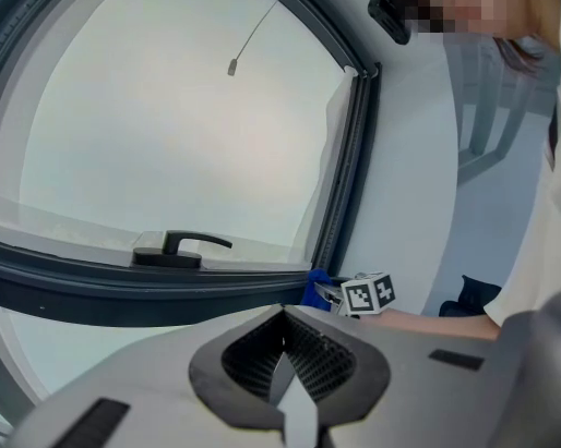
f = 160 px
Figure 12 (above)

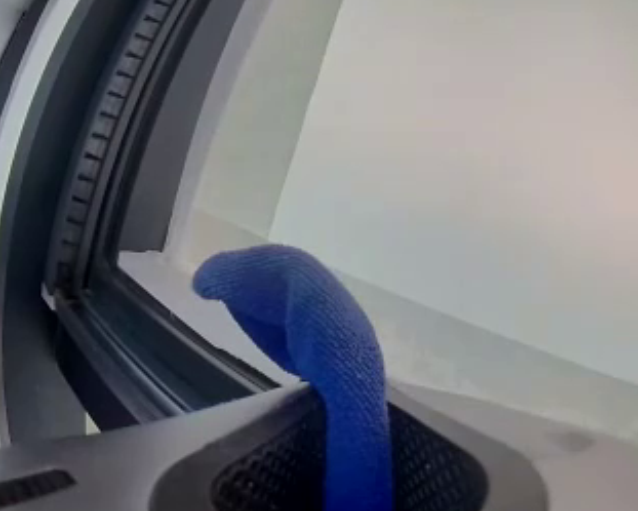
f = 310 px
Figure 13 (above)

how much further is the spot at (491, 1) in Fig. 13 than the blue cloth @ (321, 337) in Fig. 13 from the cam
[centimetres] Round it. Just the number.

5

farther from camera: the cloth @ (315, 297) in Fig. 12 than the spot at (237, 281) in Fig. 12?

yep

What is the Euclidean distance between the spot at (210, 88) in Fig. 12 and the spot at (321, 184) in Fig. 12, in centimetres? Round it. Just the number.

38

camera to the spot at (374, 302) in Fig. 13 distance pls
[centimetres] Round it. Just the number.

16

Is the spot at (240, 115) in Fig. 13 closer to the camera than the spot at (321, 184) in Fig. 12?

yep

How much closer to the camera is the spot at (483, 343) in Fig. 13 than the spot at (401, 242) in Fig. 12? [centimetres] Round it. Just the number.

24

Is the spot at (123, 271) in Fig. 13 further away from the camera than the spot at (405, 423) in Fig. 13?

yep

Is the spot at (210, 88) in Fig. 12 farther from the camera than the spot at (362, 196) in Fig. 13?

yep

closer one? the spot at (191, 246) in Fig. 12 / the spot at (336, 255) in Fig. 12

spot at (191, 246) in Fig. 12

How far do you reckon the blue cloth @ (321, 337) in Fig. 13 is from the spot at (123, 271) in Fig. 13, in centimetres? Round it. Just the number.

17

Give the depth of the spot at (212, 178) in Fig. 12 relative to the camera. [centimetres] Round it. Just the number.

30

